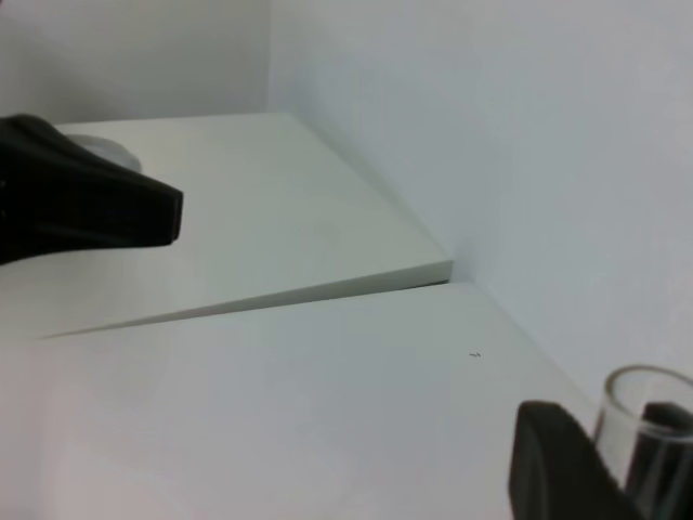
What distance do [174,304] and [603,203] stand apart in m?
0.47

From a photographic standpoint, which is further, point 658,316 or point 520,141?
point 520,141

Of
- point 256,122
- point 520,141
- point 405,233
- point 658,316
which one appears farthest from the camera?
point 256,122

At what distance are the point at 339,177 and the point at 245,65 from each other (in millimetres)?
510

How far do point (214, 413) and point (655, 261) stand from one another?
0.41 metres

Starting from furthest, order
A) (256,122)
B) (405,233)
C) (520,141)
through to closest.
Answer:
(256,122) → (405,233) → (520,141)

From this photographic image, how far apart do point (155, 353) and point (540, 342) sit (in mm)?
415

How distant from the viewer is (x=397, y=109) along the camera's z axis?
973 millimetres

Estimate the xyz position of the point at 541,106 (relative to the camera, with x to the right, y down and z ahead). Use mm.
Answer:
(213, -177, 681)

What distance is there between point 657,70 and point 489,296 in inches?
13.31

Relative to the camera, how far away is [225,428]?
605 millimetres

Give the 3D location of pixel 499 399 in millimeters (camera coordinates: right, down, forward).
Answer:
(165, 120, 661)

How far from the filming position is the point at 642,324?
58.3cm

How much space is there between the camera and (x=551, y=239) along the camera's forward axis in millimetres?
692

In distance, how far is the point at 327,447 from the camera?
1.950ft

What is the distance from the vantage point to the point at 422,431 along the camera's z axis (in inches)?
24.27

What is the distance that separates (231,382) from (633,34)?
0.48 m

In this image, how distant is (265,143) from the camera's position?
1208 mm

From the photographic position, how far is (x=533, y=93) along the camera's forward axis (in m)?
0.69

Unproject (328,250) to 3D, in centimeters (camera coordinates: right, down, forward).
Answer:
(-0.9, -3.9, 91.0)

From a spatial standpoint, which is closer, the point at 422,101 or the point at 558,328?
the point at 558,328

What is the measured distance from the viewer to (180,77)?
1428mm

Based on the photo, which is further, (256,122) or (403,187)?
(256,122)
